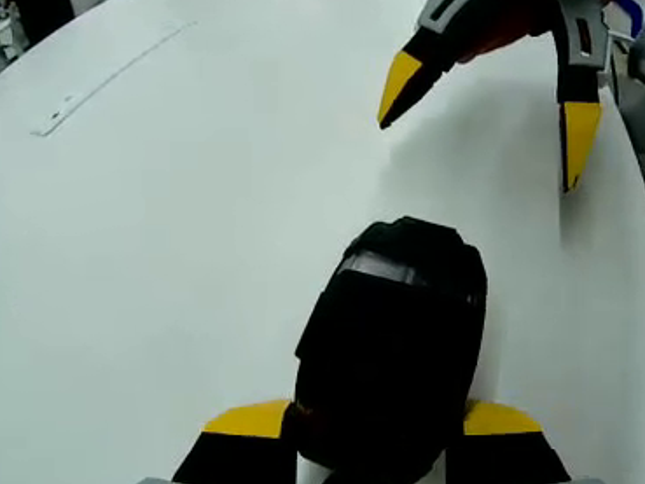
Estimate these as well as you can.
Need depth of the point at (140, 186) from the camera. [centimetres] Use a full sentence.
Along the camera's viewing axis, the point at (140, 186) is 25.3 centimetres out.
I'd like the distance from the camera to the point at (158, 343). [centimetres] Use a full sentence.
Measured from the camera, the point at (158, 343) is 17.8 centimetres away.
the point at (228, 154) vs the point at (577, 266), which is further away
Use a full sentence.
Between the point at (228, 154) and the point at (577, 266), the more distant from the lens is the point at (228, 154).
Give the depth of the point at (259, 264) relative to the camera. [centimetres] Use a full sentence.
The camera's distance to the point at (259, 264) comes out to 20.2 centimetres.
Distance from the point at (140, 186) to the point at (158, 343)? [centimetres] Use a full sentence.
The segment joining the point at (158, 343) and the point at (140, 186) has a length of 12.9 centimetres.
